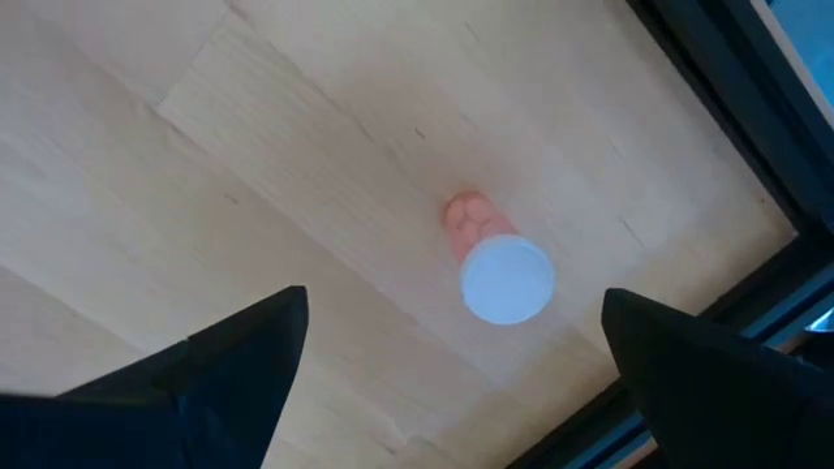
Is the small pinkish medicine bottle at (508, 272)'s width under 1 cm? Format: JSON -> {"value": false}
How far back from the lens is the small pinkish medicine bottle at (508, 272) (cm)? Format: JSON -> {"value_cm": 11.9}
